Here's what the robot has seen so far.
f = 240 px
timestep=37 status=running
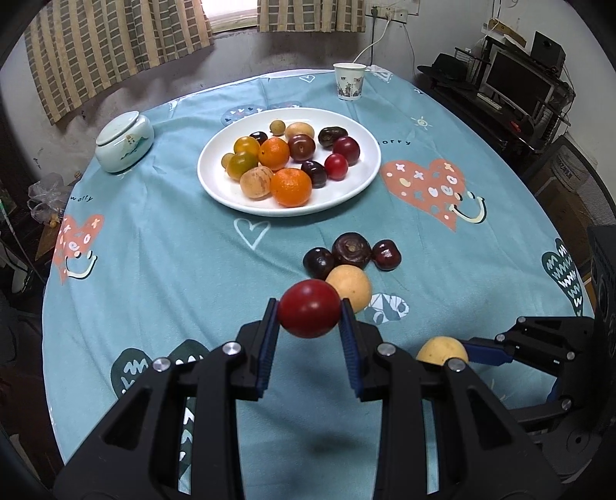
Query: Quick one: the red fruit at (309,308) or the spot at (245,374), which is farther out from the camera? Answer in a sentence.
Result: Of the spot at (245,374) and the red fruit at (309,308), the camera is farther from the red fruit at (309,308).
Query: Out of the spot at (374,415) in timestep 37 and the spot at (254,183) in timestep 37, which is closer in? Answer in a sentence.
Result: Comparing the spot at (374,415) in timestep 37 and the spot at (254,183) in timestep 37, the smaller distance from the camera belongs to the spot at (374,415) in timestep 37.
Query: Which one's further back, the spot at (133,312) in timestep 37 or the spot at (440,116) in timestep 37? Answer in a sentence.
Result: From the camera's viewpoint, the farther of the spot at (133,312) in timestep 37 and the spot at (440,116) in timestep 37 is the spot at (440,116) in timestep 37.
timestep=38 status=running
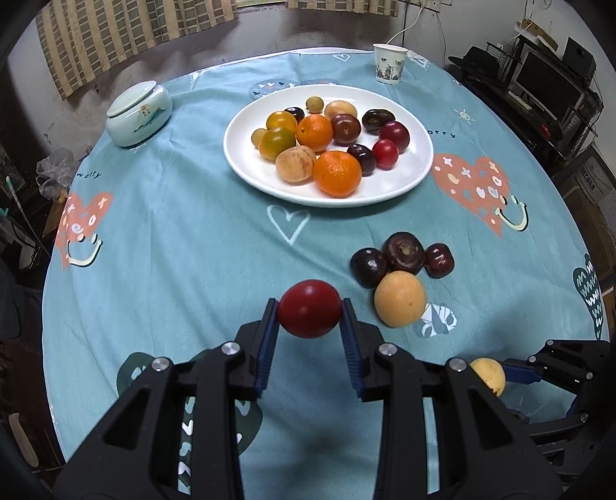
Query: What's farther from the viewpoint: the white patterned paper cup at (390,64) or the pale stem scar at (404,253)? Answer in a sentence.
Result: Depth comparison of the white patterned paper cup at (390,64) and the pale stem scar at (404,253): the farther is the white patterned paper cup.
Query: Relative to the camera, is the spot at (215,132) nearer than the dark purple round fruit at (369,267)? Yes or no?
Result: No
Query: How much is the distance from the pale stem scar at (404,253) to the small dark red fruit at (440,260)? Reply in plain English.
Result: Straight-line distance, the pale stem scar at (404,253) to the small dark red fruit at (440,260): 0.037m.
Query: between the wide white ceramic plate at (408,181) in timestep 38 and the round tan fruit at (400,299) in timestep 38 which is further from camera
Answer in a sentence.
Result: From the camera's viewpoint, the farther of the wide white ceramic plate at (408,181) in timestep 38 and the round tan fruit at (400,299) in timestep 38 is the wide white ceramic plate.
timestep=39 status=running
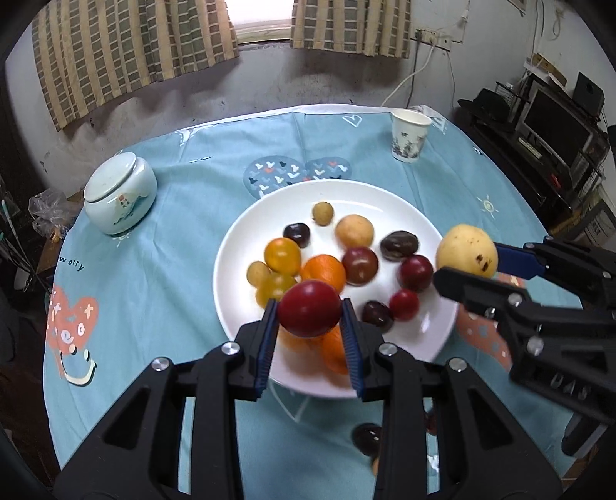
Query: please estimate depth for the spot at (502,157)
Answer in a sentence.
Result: Relative to the camera, the spot at (502,157) sits at a depth of 0.727m.
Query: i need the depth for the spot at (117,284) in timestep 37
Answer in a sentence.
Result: The distance from the camera to the spot at (117,284) in timestep 37 comes out to 0.223m.
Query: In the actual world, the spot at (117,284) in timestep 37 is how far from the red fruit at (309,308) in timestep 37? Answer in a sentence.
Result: distance from the spot at (117,284) in timestep 37 to the red fruit at (309,308) in timestep 37 is roughly 0.268m
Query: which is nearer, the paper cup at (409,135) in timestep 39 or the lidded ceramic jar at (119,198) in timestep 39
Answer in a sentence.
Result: Of the paper cup at (409,135) in timestep 39 and the lidded ceramic jar at (119,198) in timestep 39, nearest the camera position is the lidded ceramic jar.
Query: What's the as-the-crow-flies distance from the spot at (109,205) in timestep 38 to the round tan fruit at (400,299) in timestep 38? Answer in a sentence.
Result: The straight-line distance between the spot at (109,205) in timestep 38 and the round tan fruit at (400,299) in timestep 38 is 0.374m.
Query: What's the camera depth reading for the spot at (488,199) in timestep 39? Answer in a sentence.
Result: The estimated depth of the spot at (488,199) in timestep 39 from the camera is 0.321m.
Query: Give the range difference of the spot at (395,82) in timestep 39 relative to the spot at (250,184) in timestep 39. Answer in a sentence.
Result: How much farther the spot at (395,82) in timestep 39 is than the spot at (250,184) in timestep 39 from the camera: 0.506m.
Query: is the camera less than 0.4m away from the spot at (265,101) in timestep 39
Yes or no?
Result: No
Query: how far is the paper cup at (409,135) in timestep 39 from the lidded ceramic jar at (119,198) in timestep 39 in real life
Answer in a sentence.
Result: A string stretched from the lidded ceramic jar at (119,198) in timestep 39 to the paper cup at (409,135) in timestep 39 would measure 0.454m.
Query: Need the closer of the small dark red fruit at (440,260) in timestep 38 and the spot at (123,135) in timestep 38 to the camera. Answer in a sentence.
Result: Between the spot at (123,135) in timestep 38 and the small dark red fruit at (440,260) in timestep 38, the nearer to the camera turns out to be the small dark red fruit at (440,260) in timestep 38.
